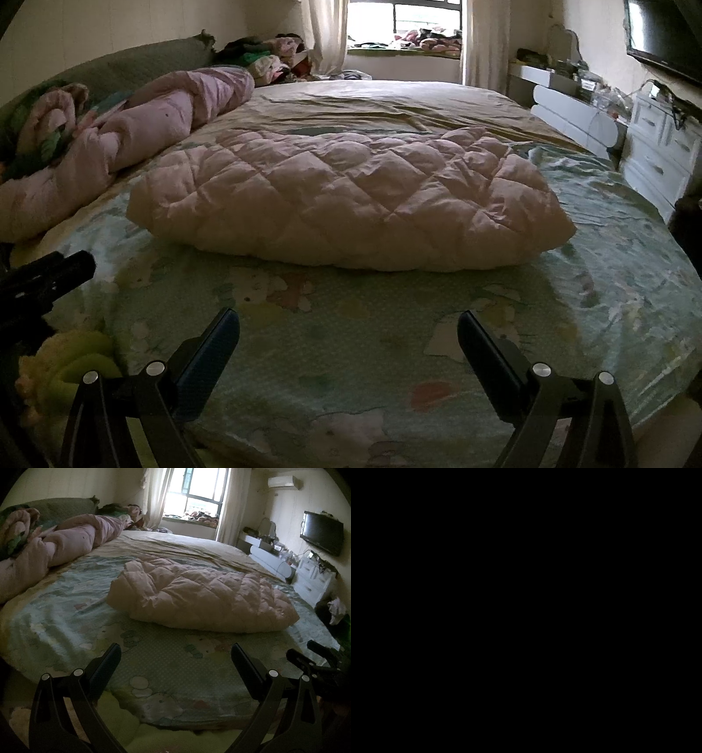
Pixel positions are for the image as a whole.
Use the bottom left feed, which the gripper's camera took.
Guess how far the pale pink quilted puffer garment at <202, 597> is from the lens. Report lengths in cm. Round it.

The pale pink quilted puffer garment at <202, 597> sits about 29cm away.

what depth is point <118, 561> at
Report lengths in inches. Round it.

25in.

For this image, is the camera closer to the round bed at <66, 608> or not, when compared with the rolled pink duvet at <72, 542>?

Yes.

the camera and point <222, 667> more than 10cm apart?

Yes.

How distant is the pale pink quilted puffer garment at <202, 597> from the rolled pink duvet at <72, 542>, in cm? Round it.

Best guess: 78cm.

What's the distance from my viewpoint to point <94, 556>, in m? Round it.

That's 0.68m.

